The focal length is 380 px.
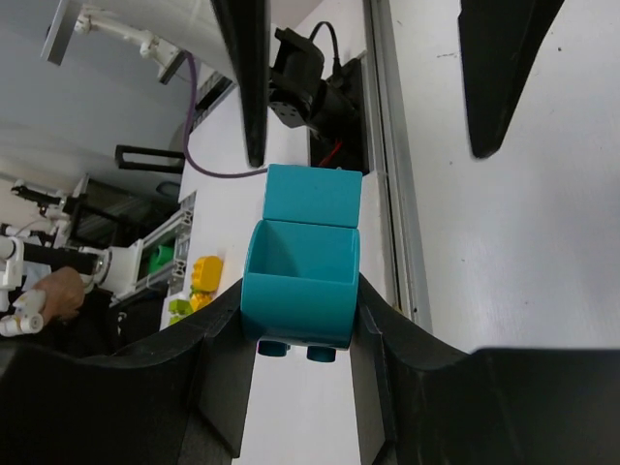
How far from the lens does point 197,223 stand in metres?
0.83

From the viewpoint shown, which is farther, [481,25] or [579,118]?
[579,118]

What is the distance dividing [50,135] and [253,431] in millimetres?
1851

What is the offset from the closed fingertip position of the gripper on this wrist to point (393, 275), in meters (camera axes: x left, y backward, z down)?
(-0.085, -0.255, 0.030)

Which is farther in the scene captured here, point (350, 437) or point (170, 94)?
point (170, 94)

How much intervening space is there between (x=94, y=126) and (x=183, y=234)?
1344 millimetres

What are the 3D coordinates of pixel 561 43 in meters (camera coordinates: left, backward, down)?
(-0.219, -0.339, -0.168)

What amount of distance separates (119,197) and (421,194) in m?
2.04

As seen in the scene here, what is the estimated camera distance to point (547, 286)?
0.957 feet

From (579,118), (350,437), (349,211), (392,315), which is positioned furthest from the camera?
(350,437)

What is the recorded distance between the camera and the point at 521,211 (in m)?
0.32

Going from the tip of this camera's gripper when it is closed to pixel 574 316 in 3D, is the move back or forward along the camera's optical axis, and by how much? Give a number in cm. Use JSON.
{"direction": "forward", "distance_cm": 12.4}

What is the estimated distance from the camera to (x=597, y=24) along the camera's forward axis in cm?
32.1

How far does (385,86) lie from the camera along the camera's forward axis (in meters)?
0.50

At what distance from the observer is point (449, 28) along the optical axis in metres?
0.44

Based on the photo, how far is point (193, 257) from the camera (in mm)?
795

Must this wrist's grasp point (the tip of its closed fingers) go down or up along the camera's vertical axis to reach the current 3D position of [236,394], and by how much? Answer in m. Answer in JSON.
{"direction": "down", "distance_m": 0.025}

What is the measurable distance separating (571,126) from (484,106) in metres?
0.23

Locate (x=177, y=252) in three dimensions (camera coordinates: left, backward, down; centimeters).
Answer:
(31.4, -84.5, 5.0)

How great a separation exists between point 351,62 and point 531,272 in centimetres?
39.4

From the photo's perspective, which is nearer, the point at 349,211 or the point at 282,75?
the point at 349,211

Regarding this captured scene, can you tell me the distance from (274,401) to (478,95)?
0.44 m

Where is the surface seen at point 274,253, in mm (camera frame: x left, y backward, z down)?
(14, -120, 7)

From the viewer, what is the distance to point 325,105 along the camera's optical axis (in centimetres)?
48.0

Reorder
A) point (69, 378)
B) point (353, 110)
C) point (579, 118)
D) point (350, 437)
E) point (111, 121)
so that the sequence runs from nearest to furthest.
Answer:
point (69, 378) → point (579, 118) → point (350, 437) → point (353, 110) → point (111, 121)

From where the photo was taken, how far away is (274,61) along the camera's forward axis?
1.373 feet

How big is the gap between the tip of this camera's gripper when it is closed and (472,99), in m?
0.10
